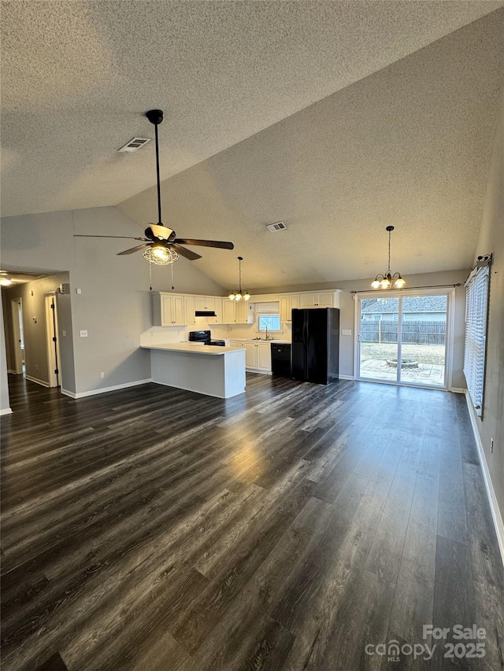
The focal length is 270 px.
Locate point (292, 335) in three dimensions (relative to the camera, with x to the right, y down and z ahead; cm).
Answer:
(103, 0, 694)

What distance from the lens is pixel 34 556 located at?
1834 mm

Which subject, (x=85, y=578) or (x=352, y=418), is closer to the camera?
(x=85, y=578)

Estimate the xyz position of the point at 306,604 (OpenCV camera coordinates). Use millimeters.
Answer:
(298, 1466, 1491)

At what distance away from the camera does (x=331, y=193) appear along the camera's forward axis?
4090 mm

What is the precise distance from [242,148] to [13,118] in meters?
2.47

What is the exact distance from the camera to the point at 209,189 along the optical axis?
4.62 meters

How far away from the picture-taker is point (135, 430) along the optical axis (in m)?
3.85

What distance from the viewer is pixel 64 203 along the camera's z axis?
14.4ft

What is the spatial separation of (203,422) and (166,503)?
1765 millimetres

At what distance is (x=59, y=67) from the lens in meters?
1.60

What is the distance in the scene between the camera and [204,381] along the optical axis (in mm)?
5609

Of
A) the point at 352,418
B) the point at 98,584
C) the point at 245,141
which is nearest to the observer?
the point at 98,584

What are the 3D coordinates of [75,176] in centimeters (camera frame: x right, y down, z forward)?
(-211, -191, 328)

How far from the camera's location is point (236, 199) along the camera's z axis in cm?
466

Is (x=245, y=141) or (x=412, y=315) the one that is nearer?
(x=245, y=141)

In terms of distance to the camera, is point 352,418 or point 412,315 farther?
point 412,315

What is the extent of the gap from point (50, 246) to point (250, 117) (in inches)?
173

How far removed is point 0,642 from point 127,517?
89cm

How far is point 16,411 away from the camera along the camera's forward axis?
4.71m

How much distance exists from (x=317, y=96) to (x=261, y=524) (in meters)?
3.52

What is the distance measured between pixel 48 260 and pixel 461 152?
6354 mm

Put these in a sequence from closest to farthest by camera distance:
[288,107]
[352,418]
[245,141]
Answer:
[288,107] < [245,141] < [352,418]
